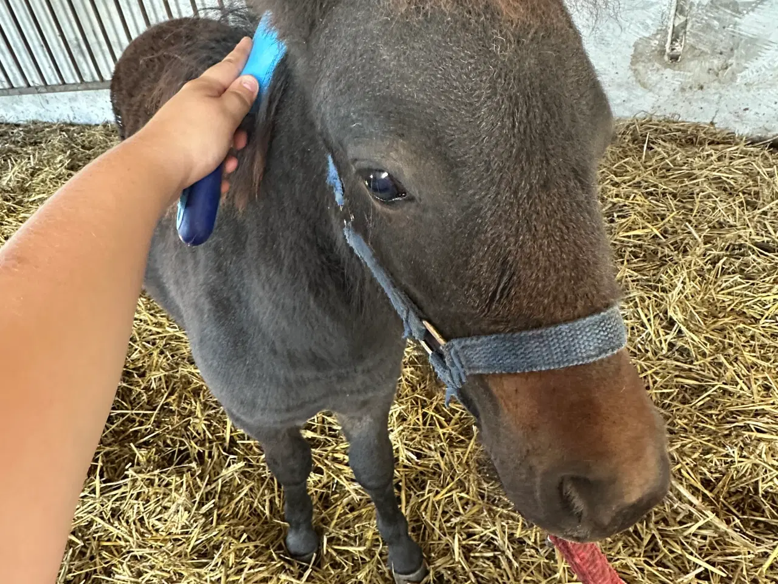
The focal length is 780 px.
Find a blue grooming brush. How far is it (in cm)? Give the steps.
Pixel: (211, 185)
Edge pixels: (185, 243), (269, 13)
Apparent size = sqrt((269 - 185)^2 + (243 - 13)^2) = 245 px
Actual size: about 20.0 cm
Depth = focal length * actual size / apparent size = 780 * 20.0 / 245 = 63.7 cm
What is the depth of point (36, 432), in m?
0.428
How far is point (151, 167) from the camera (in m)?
0.553
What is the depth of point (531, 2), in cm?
54.1
